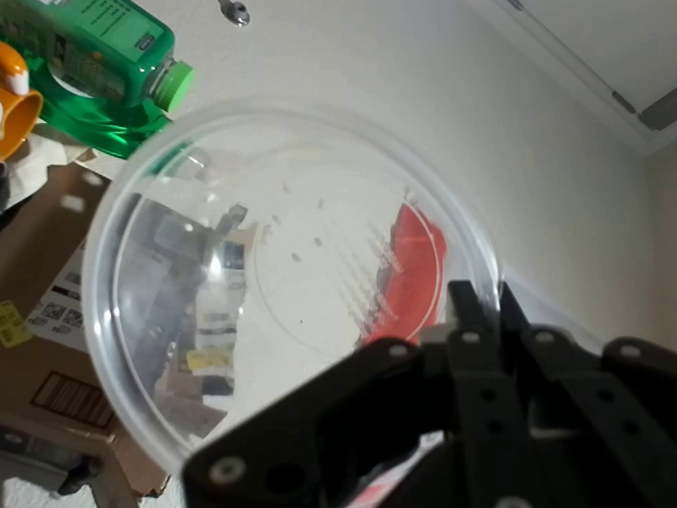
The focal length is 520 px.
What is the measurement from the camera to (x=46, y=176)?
669 millimetres

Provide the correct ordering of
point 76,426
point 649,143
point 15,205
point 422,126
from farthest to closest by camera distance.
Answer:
point 649,143 > point 422,126 > point 15,205 > point 76,426

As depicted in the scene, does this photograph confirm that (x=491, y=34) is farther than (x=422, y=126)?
Yes

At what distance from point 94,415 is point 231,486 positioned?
0.541 m

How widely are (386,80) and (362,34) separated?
17.8 centimetres

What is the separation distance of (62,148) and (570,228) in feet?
5.910

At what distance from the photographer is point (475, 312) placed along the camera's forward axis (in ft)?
0.458

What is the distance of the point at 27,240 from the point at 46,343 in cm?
12.6

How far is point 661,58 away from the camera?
6.796ft

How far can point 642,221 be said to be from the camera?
2.229m

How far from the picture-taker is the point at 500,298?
0.148 metres

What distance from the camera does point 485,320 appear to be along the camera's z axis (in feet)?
0.445

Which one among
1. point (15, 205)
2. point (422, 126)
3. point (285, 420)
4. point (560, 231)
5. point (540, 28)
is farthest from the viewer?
point (540, 28)

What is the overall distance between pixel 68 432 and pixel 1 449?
0.469 ft

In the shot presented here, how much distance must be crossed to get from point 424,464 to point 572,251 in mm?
2035

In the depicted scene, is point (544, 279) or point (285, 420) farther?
point (544, 279)

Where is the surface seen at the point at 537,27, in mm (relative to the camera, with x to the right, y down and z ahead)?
(853, -968, 2158)

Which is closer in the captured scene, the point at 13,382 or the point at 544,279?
the point at 13,382

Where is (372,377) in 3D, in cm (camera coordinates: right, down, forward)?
(0.7, 2.6, 10.9)

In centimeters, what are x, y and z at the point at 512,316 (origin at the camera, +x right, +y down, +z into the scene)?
(4.7, 1.7, 13.7)

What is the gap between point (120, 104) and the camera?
0.601 metres

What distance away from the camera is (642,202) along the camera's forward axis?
2.284m

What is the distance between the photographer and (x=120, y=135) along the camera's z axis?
0.633 m
